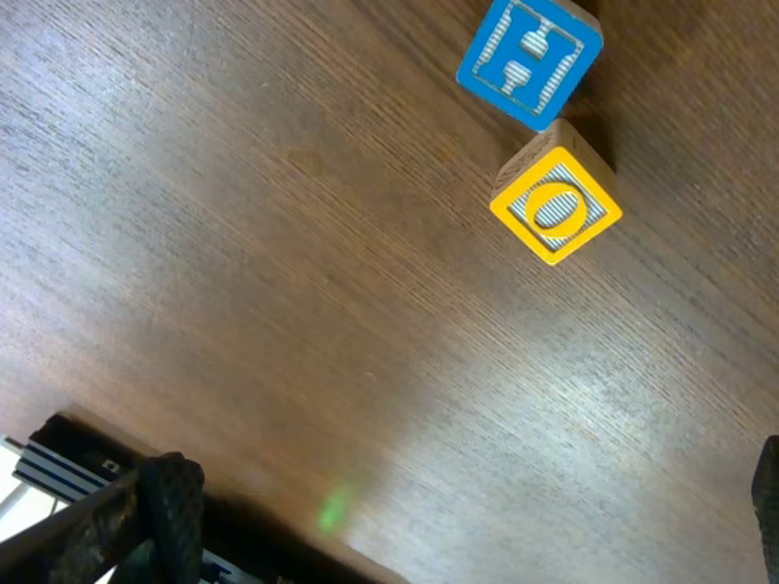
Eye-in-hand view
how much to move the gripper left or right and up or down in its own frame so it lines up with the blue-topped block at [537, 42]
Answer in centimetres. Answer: 2.1 to the right, 7.1 up
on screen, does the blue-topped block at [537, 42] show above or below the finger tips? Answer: Above
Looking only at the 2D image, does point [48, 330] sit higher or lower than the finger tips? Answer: Higher
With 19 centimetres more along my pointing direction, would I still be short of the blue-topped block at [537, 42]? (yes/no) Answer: No
